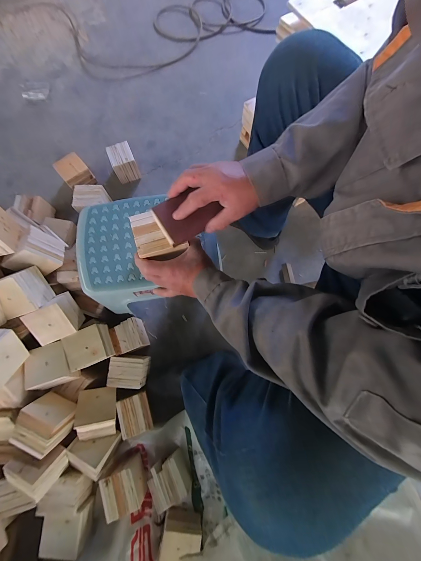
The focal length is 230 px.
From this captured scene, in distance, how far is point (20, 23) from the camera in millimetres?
1090

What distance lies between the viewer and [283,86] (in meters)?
0.396

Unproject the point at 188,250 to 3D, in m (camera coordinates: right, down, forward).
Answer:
(-0.041, -0.057, 0.427)

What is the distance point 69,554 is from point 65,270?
0.732m

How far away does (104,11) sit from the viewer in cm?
113.1

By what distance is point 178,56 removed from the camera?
3.472ft

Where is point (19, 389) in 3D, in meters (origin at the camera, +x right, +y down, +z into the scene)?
(-0.463, 0.266, 0.555)

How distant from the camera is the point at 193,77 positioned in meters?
1.037

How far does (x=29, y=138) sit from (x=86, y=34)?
65.3 cm

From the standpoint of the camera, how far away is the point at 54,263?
0.602m

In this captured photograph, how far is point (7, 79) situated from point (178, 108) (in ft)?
2.438

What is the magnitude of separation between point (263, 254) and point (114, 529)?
3.053 ft

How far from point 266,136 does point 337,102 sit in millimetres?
171

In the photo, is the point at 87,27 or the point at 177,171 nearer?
the point at 177,171

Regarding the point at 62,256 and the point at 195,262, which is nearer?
the point at 195,262

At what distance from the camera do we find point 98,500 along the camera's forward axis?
2.237 ft

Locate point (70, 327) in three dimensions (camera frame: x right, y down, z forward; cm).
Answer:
(-34.7, 11.7, 56.5)

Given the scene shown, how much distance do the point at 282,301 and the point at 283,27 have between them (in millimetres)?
1209

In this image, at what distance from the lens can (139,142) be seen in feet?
3.069

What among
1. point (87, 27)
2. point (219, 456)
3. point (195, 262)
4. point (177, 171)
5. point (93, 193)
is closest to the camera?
point (219, 456)

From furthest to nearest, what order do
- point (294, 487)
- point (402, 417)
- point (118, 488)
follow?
1. point (118, 488)
2. point (294, 487)
3. point (402, 417)

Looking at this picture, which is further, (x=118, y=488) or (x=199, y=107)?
(x=199, y=107)

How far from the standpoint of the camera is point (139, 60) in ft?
3.418
